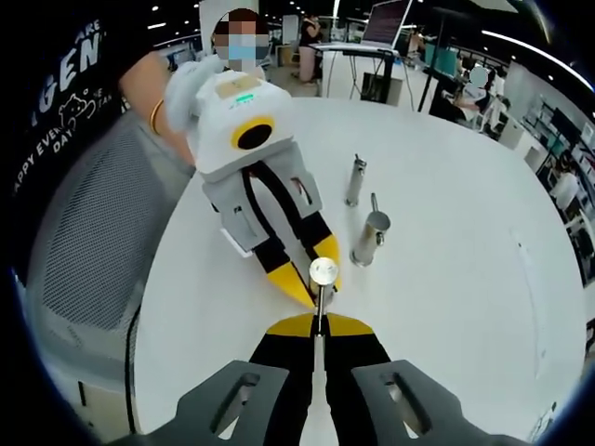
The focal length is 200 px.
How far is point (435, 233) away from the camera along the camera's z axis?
0.217 m

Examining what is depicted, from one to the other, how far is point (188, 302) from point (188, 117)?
172 millimetres

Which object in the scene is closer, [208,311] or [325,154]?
[208,311]

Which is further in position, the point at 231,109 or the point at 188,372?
the point at 188,372

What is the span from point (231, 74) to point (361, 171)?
151 millimetres

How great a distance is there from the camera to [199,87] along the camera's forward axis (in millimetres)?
79

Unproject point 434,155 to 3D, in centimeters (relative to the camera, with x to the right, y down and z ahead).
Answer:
(25.5, -14.6, 32.4)

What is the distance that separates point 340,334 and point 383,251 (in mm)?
142

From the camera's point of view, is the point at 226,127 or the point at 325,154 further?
the point at 325,154

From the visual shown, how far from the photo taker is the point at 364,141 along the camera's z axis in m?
0.331

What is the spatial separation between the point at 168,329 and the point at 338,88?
205.2 cm

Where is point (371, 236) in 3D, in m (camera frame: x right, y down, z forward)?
(0.049, 0.007, 0.151)

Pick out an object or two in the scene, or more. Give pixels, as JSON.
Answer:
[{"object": "cotter pin", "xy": [320, 302]}]

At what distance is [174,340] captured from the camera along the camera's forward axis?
0.140 metres

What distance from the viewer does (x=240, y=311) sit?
16.5cm

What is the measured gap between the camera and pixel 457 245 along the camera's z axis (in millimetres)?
207

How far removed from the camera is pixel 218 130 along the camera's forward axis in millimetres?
85

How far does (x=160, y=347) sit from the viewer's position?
0.433ft
